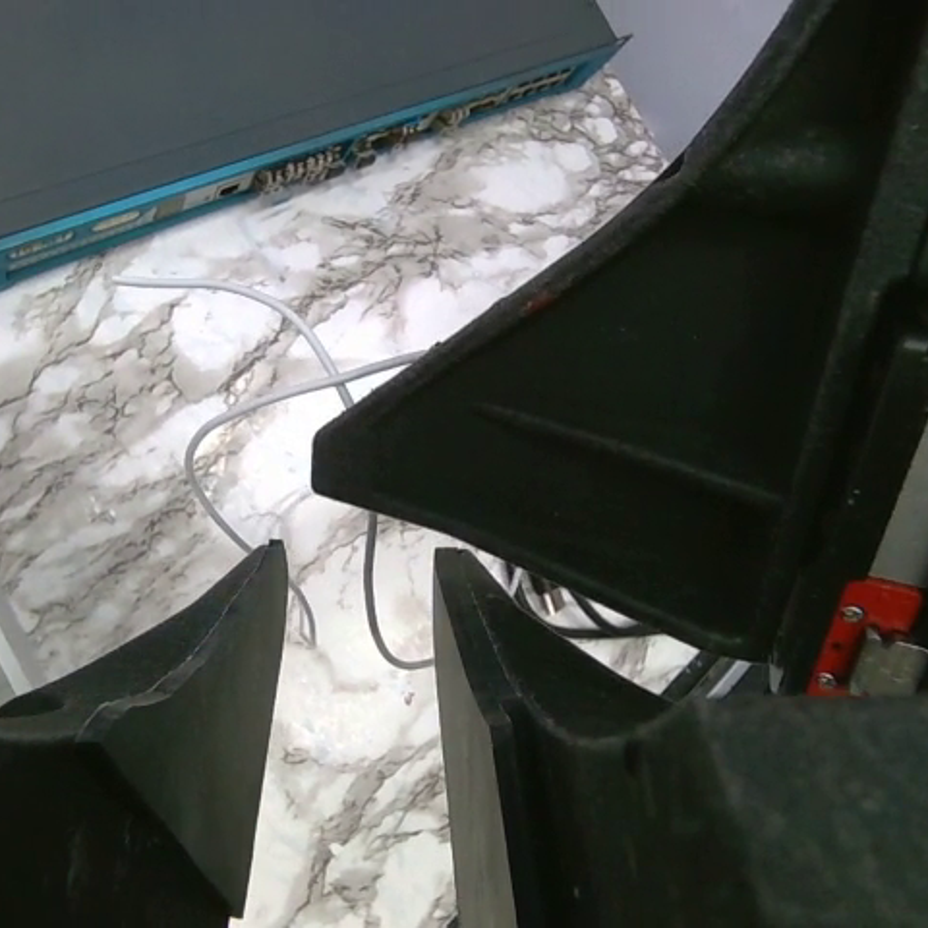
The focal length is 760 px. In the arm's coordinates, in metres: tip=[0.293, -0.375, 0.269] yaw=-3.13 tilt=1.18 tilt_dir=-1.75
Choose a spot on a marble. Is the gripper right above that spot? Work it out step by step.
Marble: pixel (58, 391)
Where the gripper would land: (170, 633)
Offset right in the picture: about -0.063 m
Offset up in the picture: about 0.115 m
Picture right, in the arm's axes = (cos(yaw), sin(yaw)) = (cos(-3.13), sin(-3.13)) = (-1.000, -0.012)
Picture up, in the arm's axes = (-sin(yaw), cos(yaw)) = (0.012, -1.000)
Move = offset right * picture right + offset up * picture up = -0.063 * (-1.000, -0.012) + 0.115 * (0.012, -1.000) = (0.064, -0.114) m
Target = tip + move = (0.293, -0.375) + (0.064, -0.114) = (0.357, -0.489) m
Length of the move = sqrt(0.064^2 + (-0.114)^2) = 0.131 m
Lined up (within 0.02 m)? 0.131 >= 0.02, so no
